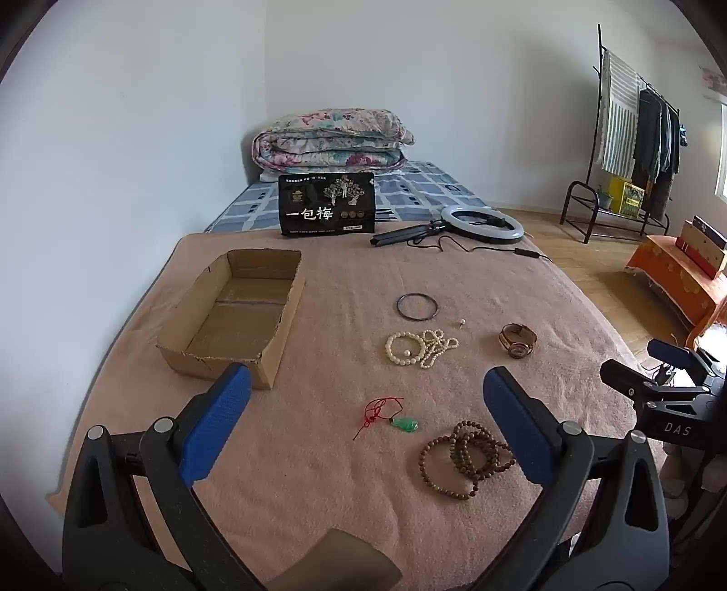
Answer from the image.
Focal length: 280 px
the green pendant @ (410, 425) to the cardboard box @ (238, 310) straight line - 32.9 centimetres
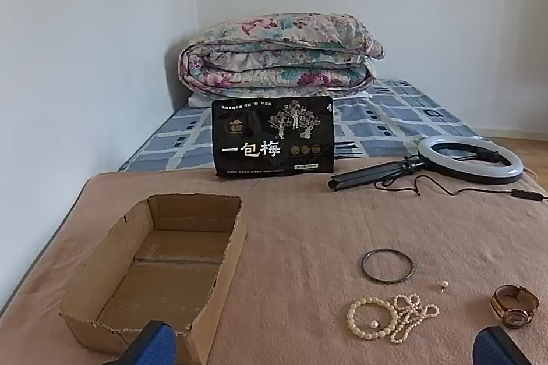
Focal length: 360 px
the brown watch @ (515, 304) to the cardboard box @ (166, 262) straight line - 47.0 centimetres
